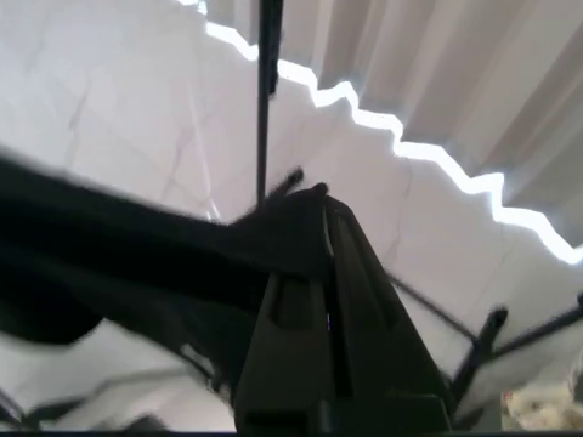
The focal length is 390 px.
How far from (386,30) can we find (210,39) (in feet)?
2.57

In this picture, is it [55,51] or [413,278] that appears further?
[55,51]

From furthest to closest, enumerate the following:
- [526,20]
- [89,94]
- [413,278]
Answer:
[89,94] > [413,278] > [526,20]

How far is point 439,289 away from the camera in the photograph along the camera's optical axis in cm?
113.3

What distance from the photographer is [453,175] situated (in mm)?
1321

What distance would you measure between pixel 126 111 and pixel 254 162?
0.51 meters

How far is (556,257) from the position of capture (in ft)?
3.88

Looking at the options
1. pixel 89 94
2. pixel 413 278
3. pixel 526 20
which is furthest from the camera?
pixel 89 94

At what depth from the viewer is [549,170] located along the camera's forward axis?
104.5cm

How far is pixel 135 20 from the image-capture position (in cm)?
161.4

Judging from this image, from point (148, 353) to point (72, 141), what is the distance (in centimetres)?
78.6

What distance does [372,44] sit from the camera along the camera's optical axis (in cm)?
121.3

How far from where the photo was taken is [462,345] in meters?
1.05

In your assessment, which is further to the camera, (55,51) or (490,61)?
(55,51)

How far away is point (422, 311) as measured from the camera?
1.09m

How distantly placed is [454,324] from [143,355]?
826 millimetres

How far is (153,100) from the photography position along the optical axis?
141.8 cm

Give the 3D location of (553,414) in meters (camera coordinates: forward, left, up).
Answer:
(0.490, -0.328, -0.246)

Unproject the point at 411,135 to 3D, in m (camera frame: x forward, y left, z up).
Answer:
(1.332, -0.404, 0.283)

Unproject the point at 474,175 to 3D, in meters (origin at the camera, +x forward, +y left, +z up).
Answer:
(1.269, -0.589, 0.140)

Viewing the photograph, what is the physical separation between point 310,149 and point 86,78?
0.89 m

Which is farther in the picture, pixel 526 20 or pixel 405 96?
pixel 405 96

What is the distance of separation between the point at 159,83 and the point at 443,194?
1097mm
